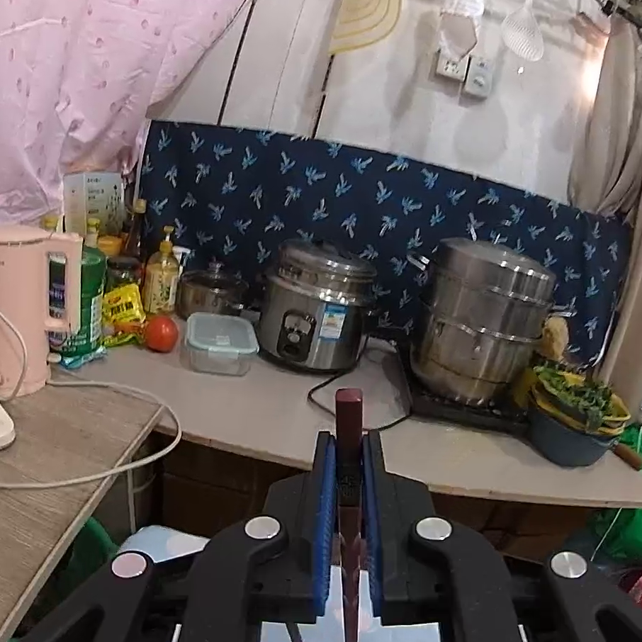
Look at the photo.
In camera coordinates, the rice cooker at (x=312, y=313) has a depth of 903 millimeters.
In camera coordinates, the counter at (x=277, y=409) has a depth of 790 millimeters.
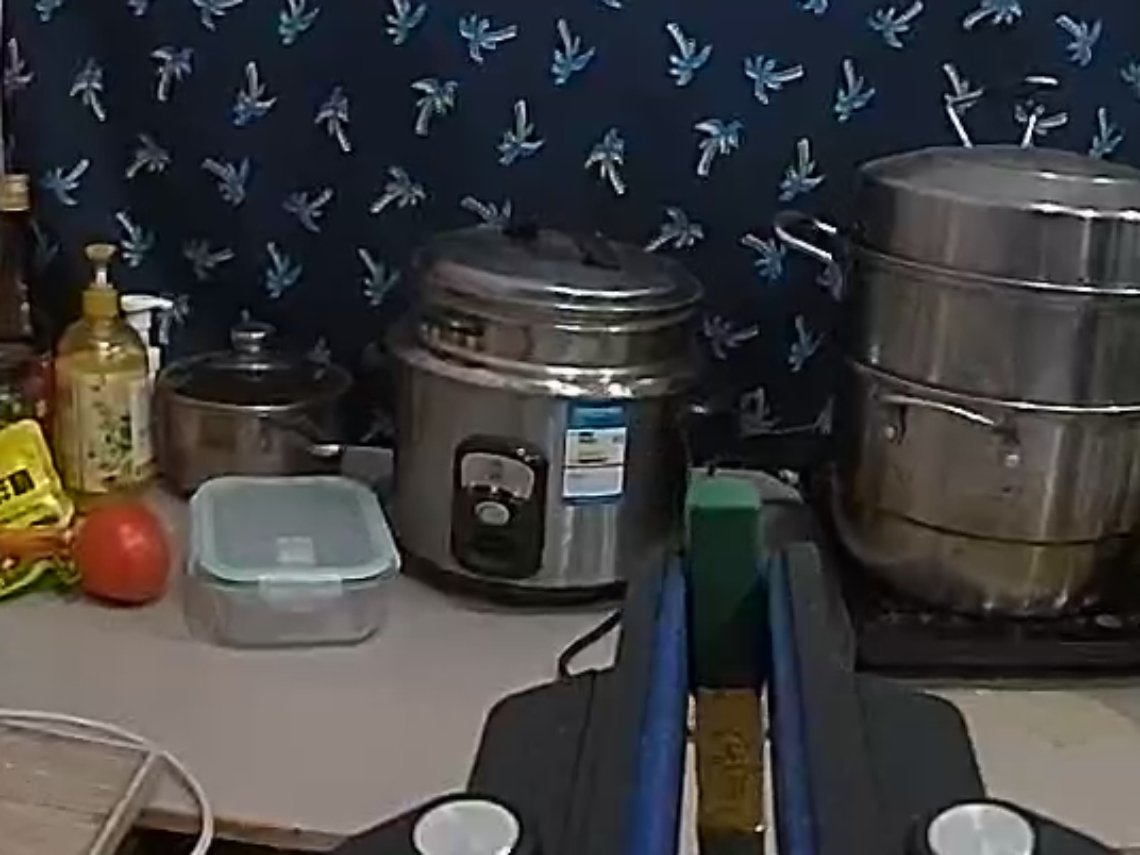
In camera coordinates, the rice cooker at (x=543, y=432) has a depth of 942 millimeters.
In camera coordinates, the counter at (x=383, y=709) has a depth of 797 millimeters.
